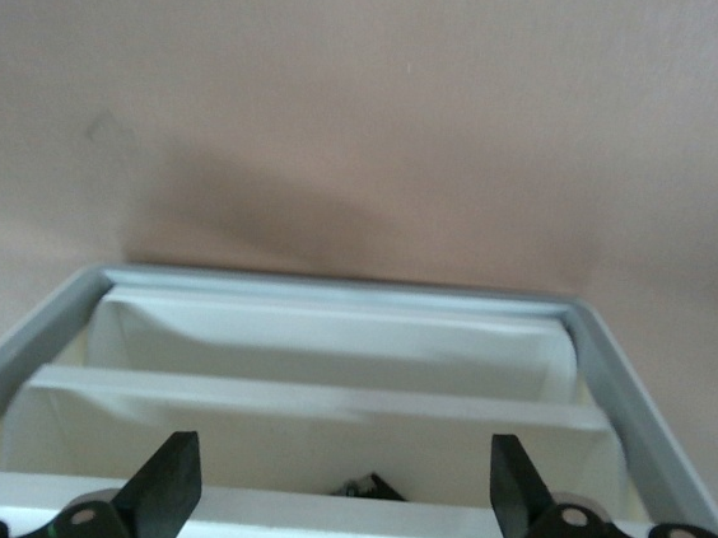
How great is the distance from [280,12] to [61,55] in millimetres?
107

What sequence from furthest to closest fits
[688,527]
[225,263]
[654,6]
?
1. [225,263]
2. [654,6]
3. [688,527]

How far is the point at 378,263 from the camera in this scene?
0.905 ft

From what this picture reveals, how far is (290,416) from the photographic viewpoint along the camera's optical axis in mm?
213

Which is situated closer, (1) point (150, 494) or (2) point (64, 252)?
(1) point (150, 494)

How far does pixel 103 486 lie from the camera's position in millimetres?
169

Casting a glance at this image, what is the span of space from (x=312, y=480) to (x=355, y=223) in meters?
0.13

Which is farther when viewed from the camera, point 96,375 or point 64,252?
point 64,252

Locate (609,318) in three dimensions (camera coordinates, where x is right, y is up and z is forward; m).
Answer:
(0.145, -0.029, 0.279)

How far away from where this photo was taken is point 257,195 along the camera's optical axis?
262mm

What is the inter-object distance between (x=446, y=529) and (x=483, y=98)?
179 mm

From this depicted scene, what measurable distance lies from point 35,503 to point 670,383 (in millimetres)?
329

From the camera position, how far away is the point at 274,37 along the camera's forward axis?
22.2 cm

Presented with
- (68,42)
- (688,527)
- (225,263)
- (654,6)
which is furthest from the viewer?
(225,263)

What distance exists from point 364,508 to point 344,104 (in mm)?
173

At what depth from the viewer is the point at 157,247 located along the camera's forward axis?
285 mm

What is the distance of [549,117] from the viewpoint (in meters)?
0.23

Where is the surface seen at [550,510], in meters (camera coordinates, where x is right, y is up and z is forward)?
(0.042, -0.053, 0.106)

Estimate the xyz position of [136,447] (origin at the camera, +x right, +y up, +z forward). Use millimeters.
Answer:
(-102, -82, 229)

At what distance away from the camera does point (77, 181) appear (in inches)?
10.57

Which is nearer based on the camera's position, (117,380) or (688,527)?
(688,527)

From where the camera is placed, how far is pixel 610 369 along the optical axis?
21.9 centimetres

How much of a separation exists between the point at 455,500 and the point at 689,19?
0.781 ft
